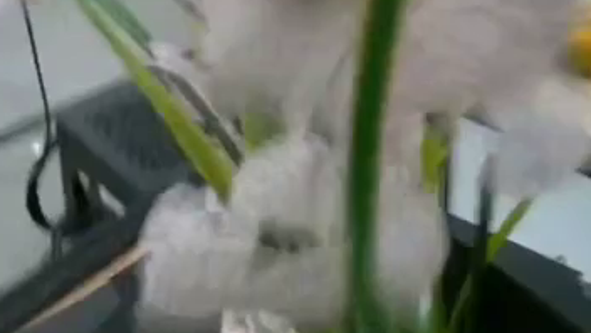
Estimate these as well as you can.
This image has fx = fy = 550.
Which has the larger distance to the camera, point [534, 243] or point [22, 192]? -> Point [22, 192].
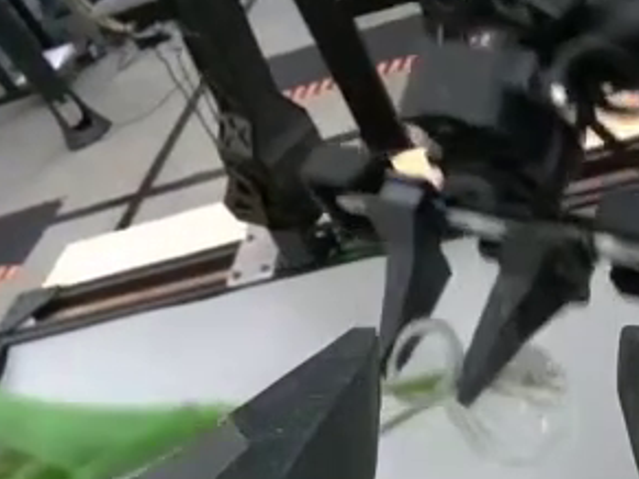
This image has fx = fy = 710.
Which has the larger distance to the camera, point [95, 91] or point [486, 124]? -> Point [95, 91].
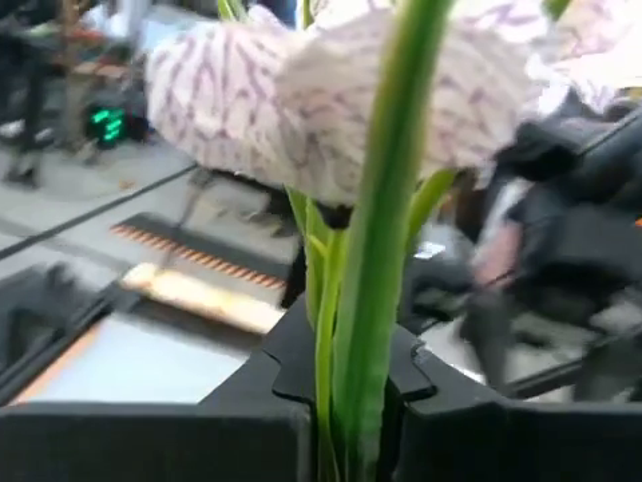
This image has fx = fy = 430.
Which has the larger distance to the camera, point [351, 324] or point [104, 376]? -> Point [104, 376].
